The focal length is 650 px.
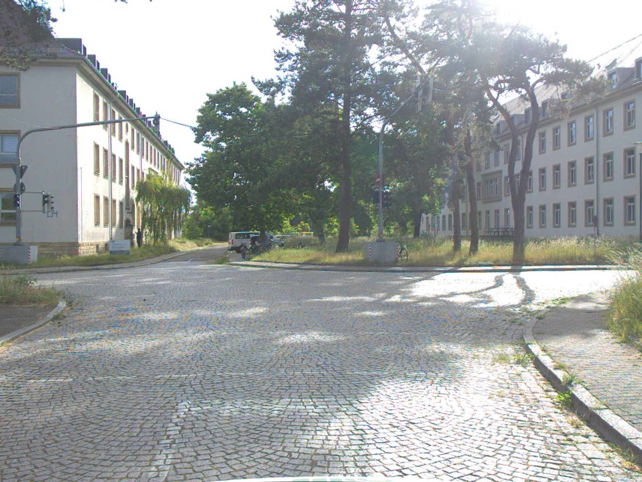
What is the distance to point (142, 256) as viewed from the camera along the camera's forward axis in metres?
43.0

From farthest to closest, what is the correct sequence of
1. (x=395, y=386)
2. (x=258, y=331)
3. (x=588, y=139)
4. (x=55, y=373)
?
(x=588, y=139) → (x=258, y=331) → (x=55, y=373) → (x=395, y=386)

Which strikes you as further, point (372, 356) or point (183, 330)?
point (183, 330)

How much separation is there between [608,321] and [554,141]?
55903 millimetres

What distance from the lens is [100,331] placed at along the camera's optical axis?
10.6 meters

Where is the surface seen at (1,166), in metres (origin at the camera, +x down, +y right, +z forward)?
(-4.42, -19.92, 40.00)

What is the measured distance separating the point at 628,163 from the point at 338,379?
5069cm

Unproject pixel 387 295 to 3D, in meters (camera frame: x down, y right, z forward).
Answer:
(1.32, 1.70, 16.59)

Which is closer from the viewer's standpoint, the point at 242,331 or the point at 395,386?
the point at 395,386

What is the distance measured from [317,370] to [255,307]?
6267 mm

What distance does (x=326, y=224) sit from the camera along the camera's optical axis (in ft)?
235

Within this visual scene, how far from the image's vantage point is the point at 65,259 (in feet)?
109

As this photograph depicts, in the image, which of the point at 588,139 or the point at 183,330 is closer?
the point at 183,330

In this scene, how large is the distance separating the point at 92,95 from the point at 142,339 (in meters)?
38.9

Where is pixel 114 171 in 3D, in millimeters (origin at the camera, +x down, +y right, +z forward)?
(-5400, -16785, 52279)

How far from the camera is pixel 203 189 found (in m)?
50.9

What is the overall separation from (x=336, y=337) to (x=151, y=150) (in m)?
67.1

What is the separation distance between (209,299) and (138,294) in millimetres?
2654

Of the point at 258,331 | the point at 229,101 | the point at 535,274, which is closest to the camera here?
the point at 258,331

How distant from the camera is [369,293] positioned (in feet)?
56.4

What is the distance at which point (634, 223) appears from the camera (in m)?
49.8

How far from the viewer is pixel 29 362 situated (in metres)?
8.13

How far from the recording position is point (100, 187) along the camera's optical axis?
4670 centimetres
